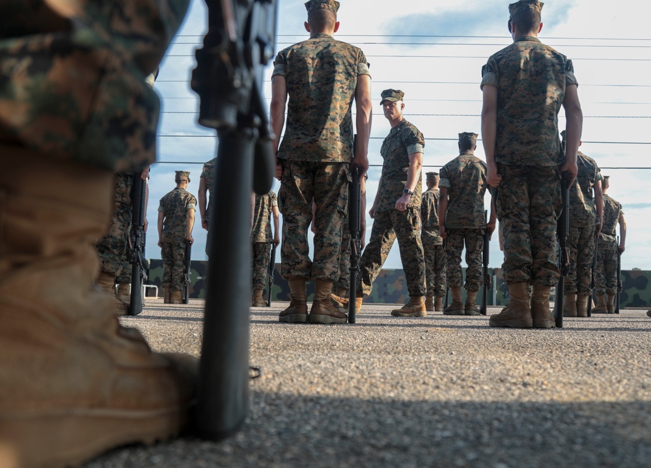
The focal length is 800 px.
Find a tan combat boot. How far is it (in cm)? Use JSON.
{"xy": [515, 309], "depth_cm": 448.2}
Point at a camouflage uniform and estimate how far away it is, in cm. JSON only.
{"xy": [317, 151], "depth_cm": 438.7}
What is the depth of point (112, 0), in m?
2.126
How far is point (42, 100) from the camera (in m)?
2.079
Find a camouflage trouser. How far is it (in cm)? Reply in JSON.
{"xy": [530, 222], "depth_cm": 450.3}
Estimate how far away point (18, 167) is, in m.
2.104
